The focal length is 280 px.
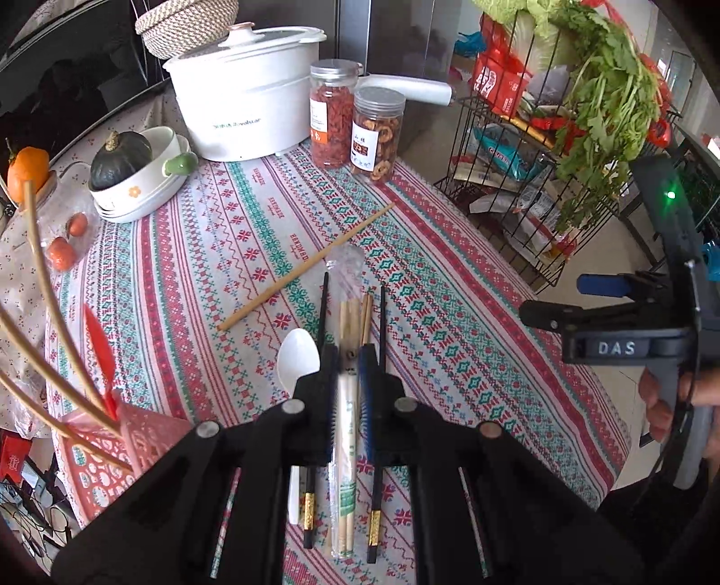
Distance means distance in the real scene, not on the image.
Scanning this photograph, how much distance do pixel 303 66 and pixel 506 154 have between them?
12.62 inches

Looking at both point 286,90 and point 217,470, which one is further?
point 286,90

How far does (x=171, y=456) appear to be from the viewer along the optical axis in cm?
4.8

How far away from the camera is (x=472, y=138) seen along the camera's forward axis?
427 mm

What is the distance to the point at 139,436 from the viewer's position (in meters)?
0.104

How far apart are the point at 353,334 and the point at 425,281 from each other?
6.15 inches

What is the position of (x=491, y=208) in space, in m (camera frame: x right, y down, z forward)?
(0.258, -0.134, 0.436)

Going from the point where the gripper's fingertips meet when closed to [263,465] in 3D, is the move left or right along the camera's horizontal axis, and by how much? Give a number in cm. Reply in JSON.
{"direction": "left", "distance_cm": 1.9}

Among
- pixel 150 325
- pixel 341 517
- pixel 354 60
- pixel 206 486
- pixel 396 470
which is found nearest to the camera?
pixel 206 486

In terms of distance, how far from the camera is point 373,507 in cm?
15.7

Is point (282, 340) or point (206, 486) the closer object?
point (206, 486)

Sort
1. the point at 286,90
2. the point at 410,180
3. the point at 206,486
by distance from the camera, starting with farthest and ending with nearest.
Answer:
the point at 410,180 → the point at 286,90 → the point at 206,486

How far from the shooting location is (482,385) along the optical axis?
0.213 metres

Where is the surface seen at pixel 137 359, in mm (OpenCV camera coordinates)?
(-209, 76, 209)

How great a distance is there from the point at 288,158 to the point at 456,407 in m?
0.381

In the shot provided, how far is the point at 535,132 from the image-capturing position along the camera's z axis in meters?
0.284

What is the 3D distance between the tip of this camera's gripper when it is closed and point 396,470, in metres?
0.126

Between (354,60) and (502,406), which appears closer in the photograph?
(502,406)

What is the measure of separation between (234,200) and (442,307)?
278 millimetres

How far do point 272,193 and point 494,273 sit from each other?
0.284 meters

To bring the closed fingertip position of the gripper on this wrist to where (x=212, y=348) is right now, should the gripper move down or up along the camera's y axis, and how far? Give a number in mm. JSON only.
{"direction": "down", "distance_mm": 24}

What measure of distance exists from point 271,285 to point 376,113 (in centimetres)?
21.3

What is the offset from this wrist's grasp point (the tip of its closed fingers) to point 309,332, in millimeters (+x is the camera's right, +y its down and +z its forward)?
(-33, 8, 108)

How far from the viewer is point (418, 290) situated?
0.871 feet

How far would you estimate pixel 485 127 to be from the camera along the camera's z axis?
1.099 ft

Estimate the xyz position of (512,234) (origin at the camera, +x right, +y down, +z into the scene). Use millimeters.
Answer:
(298, -87, 431)

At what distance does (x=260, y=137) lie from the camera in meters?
0.325
